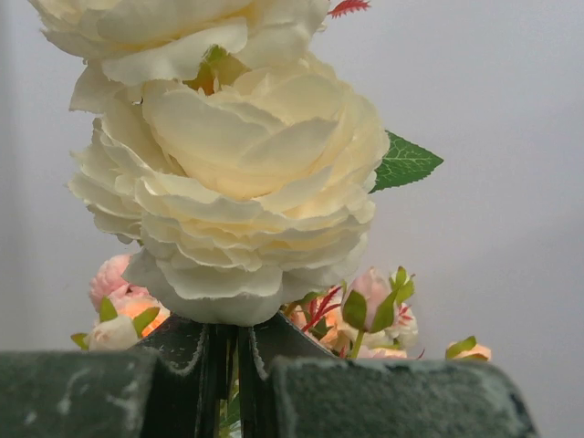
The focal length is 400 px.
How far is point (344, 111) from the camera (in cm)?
8.9
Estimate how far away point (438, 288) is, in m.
0.46
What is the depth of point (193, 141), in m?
0.08
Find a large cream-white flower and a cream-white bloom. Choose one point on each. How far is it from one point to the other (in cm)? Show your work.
Large cream-white flower: pixel (224, 175), depth ≈ 8.2 cm
Cream-white bloom: pixel (112, 337), depth ≈ 19.0 cm
Difference in the image plane ≈ 8.8 cm
Depth difference = 19.0 - 8.2 = 10.8 cm
Distance = √(difference in the image plane² + depth difference²) = √(8.8² + 10.8²) = 13.9 cm
